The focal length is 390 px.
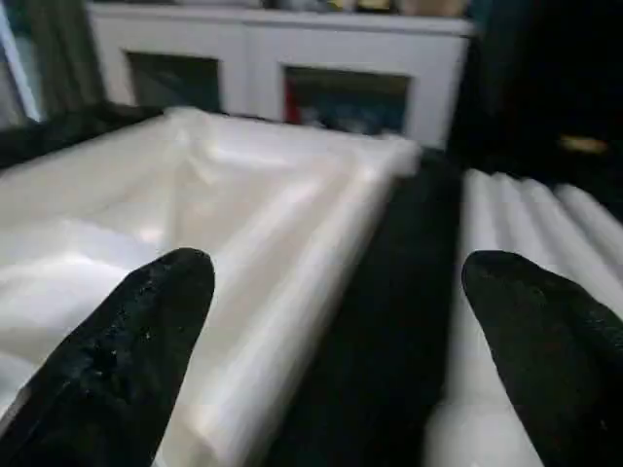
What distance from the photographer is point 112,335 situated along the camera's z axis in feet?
0.21

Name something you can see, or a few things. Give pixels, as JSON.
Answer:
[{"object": "legs", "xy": [526, 223]}, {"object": "tabletop", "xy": [365, 331]}]

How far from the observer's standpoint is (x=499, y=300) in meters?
0.08

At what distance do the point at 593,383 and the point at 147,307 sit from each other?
0.08m

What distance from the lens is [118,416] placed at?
2.46 inches

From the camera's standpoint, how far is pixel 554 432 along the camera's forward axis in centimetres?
6.9

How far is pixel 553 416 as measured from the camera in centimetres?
6.9

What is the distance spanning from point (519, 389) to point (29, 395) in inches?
3.40

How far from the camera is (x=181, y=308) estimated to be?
8.2cm

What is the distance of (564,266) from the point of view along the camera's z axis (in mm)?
245

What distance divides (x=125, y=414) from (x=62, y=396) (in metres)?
0.01

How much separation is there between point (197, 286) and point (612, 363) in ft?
0.26

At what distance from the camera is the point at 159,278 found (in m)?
0.08

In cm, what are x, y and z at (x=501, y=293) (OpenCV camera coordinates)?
(4.1, 1.2, 8.2)

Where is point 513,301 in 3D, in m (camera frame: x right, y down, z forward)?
(0.041, 0.013, 0.078)
